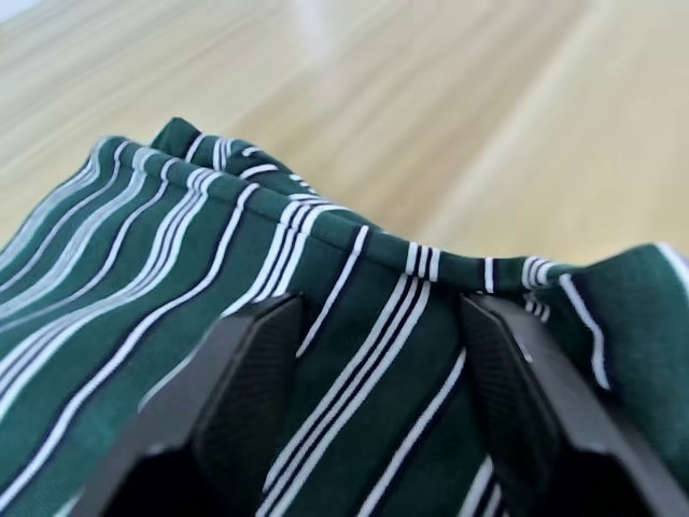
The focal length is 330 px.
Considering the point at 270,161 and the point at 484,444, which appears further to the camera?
the point at 270,161

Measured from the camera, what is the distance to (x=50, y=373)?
96 mm

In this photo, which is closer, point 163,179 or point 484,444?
point 484,444

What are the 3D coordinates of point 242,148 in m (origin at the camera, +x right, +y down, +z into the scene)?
(-0.048, -0.058, 0.148)

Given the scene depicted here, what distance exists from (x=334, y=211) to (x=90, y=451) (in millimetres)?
99

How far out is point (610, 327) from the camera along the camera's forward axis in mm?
65

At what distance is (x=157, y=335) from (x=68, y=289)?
0.199 ft

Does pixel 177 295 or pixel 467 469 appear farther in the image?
pixel 177 295

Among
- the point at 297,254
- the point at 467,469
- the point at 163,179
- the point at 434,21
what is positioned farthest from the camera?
the point at 434,21

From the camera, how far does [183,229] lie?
0.423 ft

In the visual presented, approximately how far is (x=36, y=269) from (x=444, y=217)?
0.17m

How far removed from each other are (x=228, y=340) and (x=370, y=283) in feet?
0.17

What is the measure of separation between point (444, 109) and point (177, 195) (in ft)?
0.44

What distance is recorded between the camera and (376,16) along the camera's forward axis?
0.746 ft

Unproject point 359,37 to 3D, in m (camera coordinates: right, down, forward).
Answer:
(0.007, -0.159, 0.218)

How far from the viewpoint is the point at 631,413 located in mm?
60

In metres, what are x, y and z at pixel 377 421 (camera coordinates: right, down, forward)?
(0.008, 0.038, 0.087)

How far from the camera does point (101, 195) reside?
15.5 cm

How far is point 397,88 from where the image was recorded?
0.18 meters

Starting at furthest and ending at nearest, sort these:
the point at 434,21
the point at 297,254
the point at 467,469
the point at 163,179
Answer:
the point at 434,21 → the point at 163,179 → the point at 297,254 → the point at 467,469

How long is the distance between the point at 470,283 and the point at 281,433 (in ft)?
0.22

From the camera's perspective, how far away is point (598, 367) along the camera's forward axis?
66 millimetres

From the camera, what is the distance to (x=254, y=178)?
0.14m
